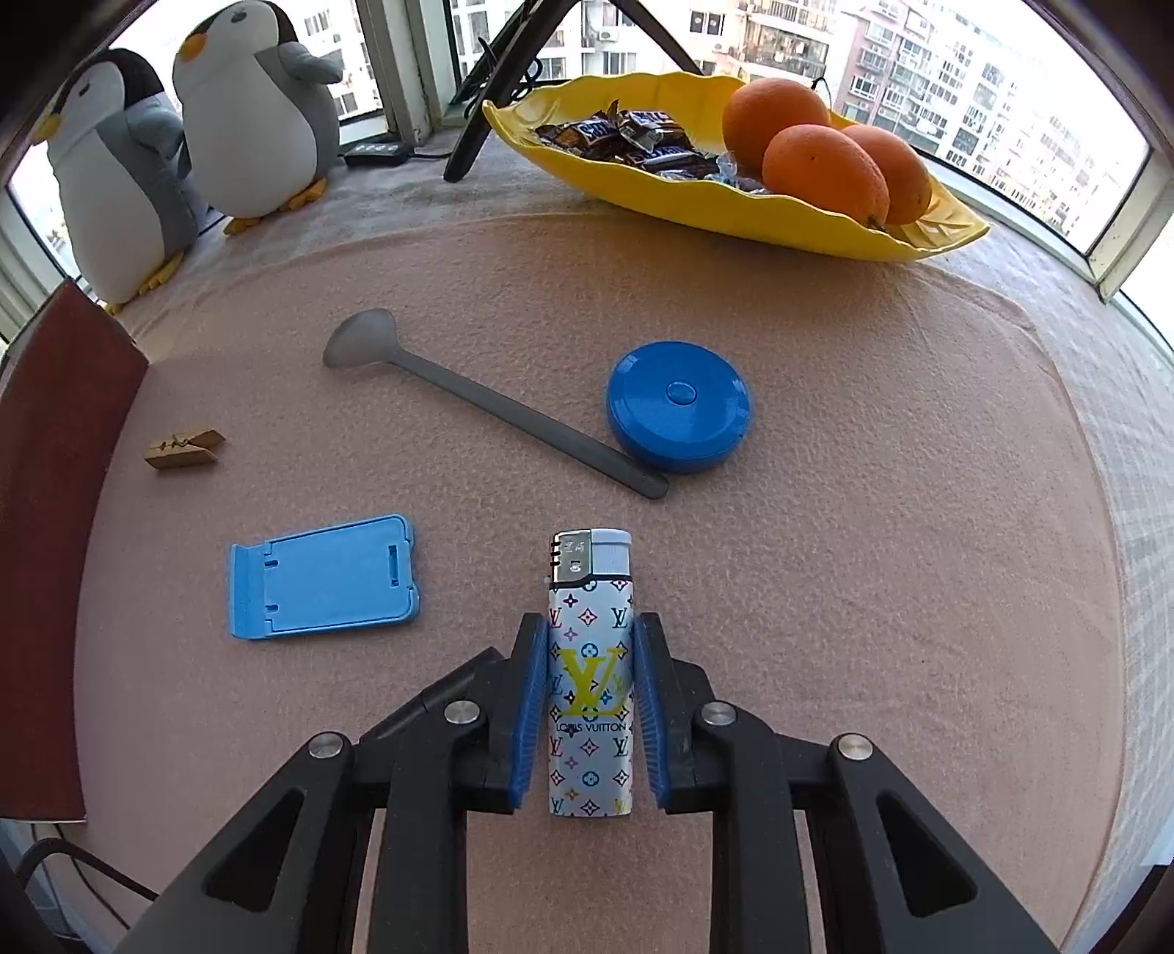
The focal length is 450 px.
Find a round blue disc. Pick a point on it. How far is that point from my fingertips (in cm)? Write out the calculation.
Where the fingertips would meet: pixel (592, 634), depth ≈ 12.9 cm
Round blue disc: pixel (679, 405), depth ≈ 14.4 cm
Ahead = object depth - fingertip depth = 14.4 - 12.9 = 1.5 cm
Right of the fingertips ≈ 2.9 cm
Down from the fingertips ≈ -7.1 cm
Total distance = √(ahead² + right² + down²) = √(1.5² + 2.9² + (-7.1)²) = 7.8 cm
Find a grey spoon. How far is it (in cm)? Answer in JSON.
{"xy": [365, 339], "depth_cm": 16.7}
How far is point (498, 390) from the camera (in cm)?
16.2
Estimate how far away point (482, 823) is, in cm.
11.0
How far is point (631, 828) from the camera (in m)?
0.11
